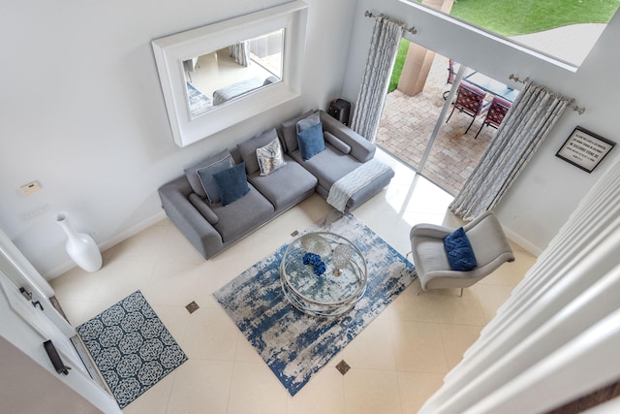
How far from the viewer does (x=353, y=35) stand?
19.1ft

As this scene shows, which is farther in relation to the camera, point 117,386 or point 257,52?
point 257,52

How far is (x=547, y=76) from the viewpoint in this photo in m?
4.12

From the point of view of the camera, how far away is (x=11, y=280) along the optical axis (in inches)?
128

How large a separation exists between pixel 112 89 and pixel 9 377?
279cm

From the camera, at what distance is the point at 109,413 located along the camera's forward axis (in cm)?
296

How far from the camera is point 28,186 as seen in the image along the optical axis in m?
3.64

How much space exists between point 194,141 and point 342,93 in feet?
10.1

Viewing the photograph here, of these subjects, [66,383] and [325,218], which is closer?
[66,383]

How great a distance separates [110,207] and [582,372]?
16.0ft

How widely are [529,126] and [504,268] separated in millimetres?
1896

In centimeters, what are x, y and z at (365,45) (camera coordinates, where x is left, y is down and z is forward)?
(-86, -251, 574)

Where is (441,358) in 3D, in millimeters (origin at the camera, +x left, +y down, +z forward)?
(-1473, 1696, 4152)

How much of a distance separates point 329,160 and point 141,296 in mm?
3178

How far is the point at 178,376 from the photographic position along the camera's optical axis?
12.4ft

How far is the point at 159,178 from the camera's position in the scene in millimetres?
4746

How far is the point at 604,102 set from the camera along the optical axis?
391cm

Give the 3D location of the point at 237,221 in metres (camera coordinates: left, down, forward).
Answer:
(0.92, 0.19, 4.73)

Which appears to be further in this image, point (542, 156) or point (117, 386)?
point (542, 156)

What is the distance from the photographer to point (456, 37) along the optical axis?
183 inches

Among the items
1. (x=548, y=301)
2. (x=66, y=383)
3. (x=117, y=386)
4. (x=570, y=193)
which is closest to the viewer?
(x=548, y=301)

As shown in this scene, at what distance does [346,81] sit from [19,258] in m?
5.19

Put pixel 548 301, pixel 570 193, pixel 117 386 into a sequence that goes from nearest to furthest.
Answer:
pixel 548 301
pixel 117 386
pixel 570 193
